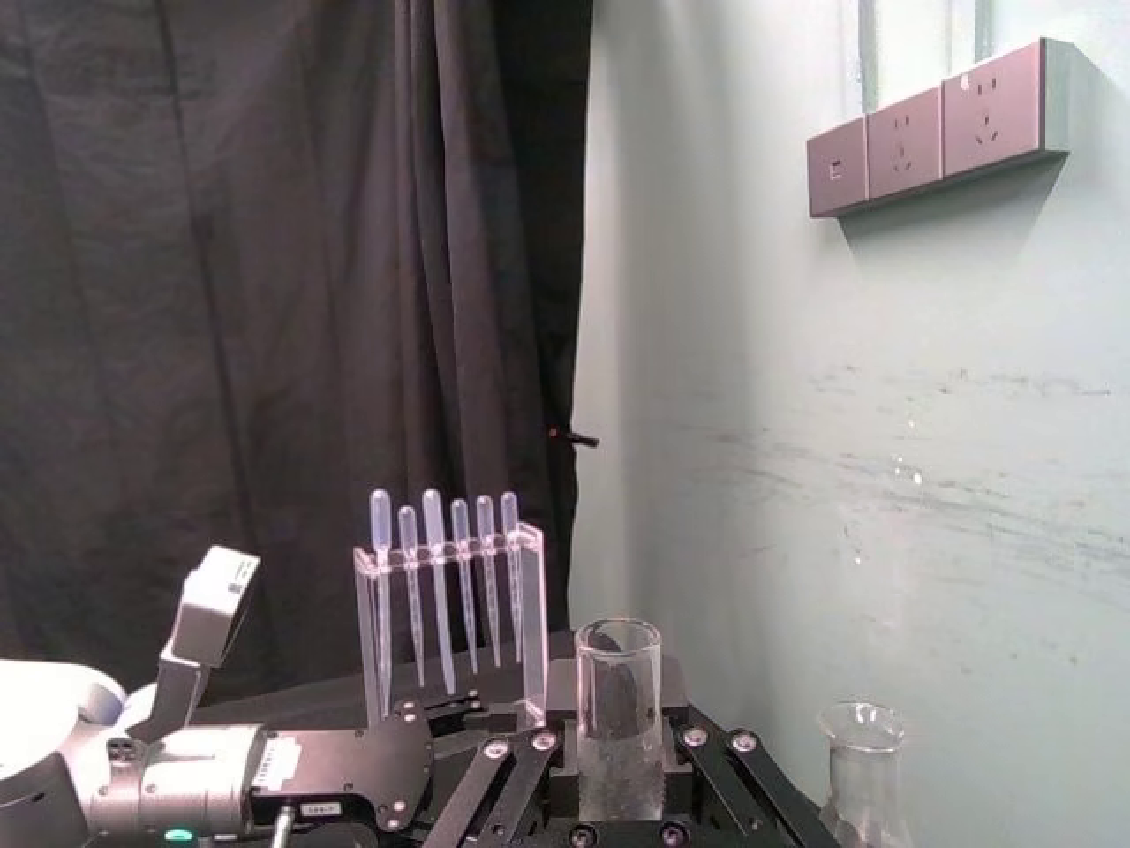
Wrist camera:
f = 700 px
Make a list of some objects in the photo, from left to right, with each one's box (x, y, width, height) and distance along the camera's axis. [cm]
- black curtain: [0, 0, 591, 696]; 115.1 cm
- clear acrylic pipette rack: [353, 489, 194, 239]; 65.6 cm
- clear plastic pipette: [371, 489, 21, 228]; 56.3 cm
- clear plastic pipette: [399, 505, 27, 182]; 58.6 cm
- clear plastic pipette: [424, 489, 32, 205]; 59.3 cm
- clear plastic pipette: [450, 498, 28, 177]; 60.6 cm
- clear plastic pipette: [477, 495, 24, 173]; 62.1 cm
- clear plastic pipette: [501, 493, 22, 169]; 63.2 cm
- pink wall socket: [807, 117, 62, 100]; 74.3 cm
- pink wall socket: [867, 88, 76, 112]; 66.4 cm
- pink wall socket: [943, 39, 129, 138]; 57.2 cm

